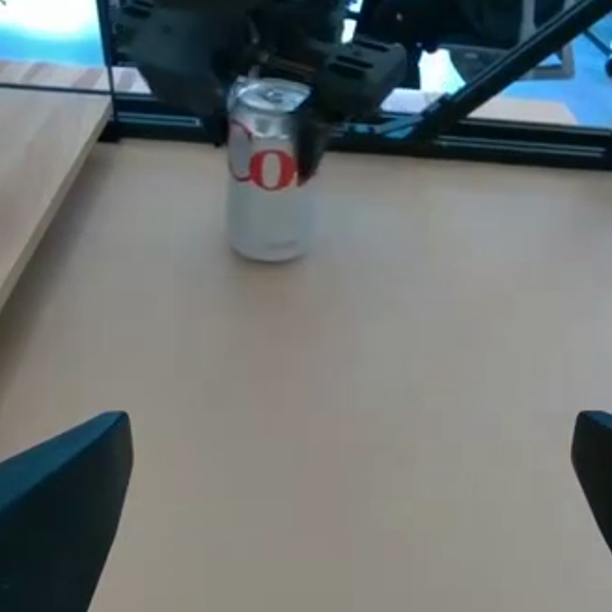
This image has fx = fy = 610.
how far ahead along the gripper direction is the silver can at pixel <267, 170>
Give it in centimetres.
Around 33.2 centimeters
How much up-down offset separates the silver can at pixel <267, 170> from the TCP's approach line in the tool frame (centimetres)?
Up by 1.9 centimeters
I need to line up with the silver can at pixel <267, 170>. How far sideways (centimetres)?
Left by 3.3 centimeters
